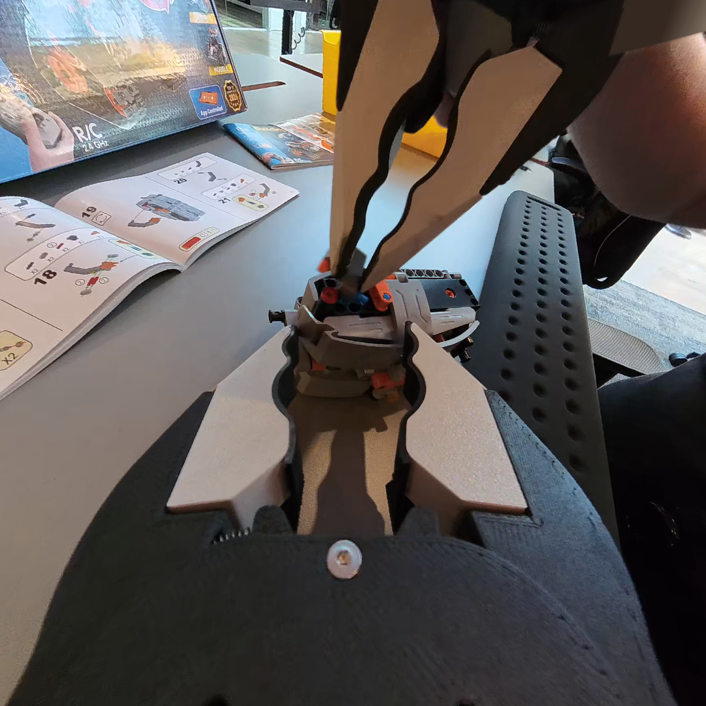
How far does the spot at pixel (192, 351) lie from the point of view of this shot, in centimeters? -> Somewhere near 19.1 cm.
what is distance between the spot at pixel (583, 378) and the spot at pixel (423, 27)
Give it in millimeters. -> That's roughly 234 mm.
